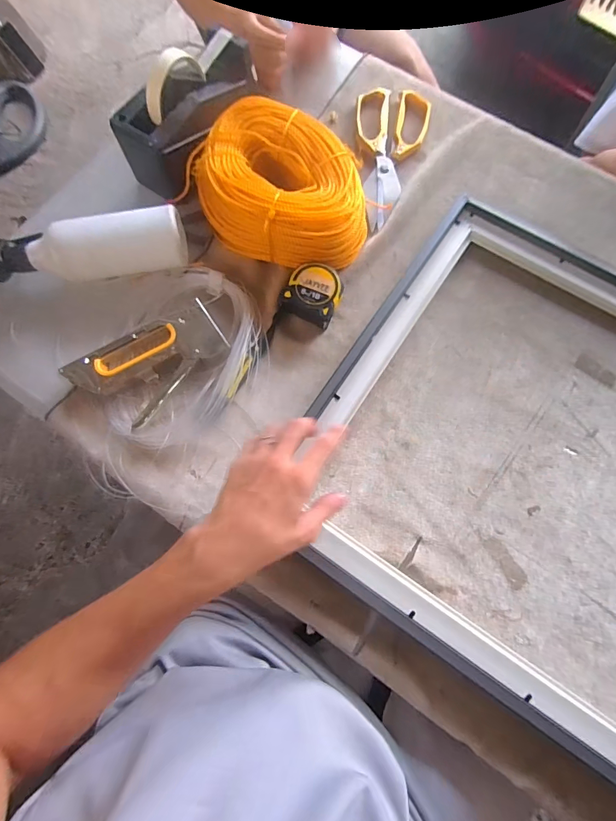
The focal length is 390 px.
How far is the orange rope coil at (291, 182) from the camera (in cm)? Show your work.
Edge pixels: (195, 182), (362, 183)
Actual span ≈ 20.8 cm
Apparent span = √((362 - 195)² + (183 - 182)²) = 167 px
Depth = focal length × actual span / apparent span = 390 × 20.8 / 167 = 48.6 cm
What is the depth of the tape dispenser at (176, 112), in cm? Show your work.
Edge pixels: (240, 39), (136, 179)
Actual span ≈ 21.9 cm
Apparent span = √((240 - 136)² + (179 - 39)²) = 174 px
Depth = focal length × actual span / apparent span = 390 × 21.9 / 174 = 49.1 cm
